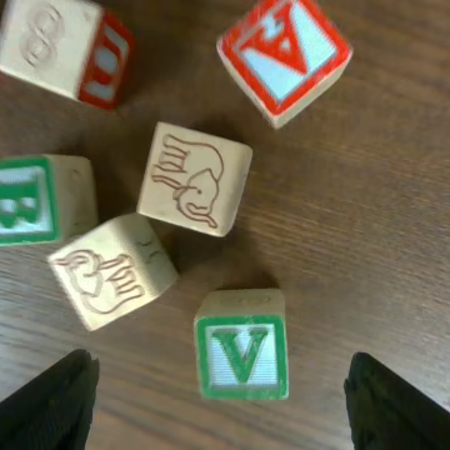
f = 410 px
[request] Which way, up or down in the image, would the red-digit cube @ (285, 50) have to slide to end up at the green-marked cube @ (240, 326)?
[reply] down
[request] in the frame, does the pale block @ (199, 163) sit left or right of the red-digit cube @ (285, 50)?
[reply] left
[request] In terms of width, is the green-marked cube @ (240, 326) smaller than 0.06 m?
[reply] yes
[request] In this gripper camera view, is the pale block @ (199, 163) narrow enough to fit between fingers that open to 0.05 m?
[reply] yes
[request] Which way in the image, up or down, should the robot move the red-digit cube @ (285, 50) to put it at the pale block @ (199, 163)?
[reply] down
